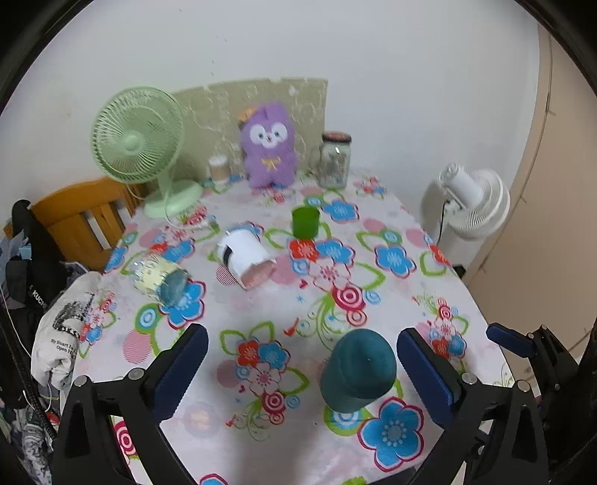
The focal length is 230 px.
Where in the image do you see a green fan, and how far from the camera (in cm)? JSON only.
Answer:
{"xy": [140, 144], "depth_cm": 32.0}

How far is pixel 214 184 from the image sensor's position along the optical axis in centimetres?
59.8

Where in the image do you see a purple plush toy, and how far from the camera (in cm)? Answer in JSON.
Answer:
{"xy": [269, 146], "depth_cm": 50.8}

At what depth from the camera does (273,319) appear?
0.31 m

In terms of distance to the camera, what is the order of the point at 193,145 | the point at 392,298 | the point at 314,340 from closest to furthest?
the point at 314,340 → the point at 392,298 → the point at 193,145

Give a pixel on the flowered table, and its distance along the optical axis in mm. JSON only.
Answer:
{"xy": [392, 261], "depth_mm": 395}

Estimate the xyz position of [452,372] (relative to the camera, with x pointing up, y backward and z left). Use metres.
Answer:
(-0.045, -0.068, -0.060)

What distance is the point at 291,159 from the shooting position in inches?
21.52

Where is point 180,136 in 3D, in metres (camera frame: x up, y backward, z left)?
(0.254, -0.374, 0.247)

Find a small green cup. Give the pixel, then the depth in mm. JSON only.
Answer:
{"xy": [306, 223], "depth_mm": 403}

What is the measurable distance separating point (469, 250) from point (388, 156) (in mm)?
914

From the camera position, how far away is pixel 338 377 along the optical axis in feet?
0.54

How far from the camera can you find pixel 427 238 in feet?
1.47

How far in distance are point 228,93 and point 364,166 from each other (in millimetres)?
480

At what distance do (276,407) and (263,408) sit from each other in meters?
0.02

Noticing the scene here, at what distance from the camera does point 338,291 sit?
0.35 m

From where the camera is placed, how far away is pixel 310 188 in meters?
0.58

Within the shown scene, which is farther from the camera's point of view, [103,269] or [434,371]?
[103,269]

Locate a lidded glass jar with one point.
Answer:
(334,159)

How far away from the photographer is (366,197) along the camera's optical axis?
0.55 metres

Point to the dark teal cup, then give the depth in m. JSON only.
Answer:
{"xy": [357, 369], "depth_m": 0.160}

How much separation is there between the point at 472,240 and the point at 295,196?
0.63 metres

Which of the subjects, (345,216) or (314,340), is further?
(345,216)
